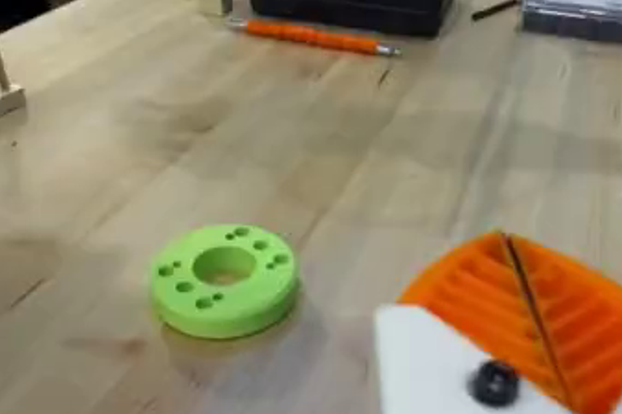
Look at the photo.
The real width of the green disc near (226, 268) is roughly 0.084 m.
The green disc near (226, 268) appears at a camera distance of 0.420 m.
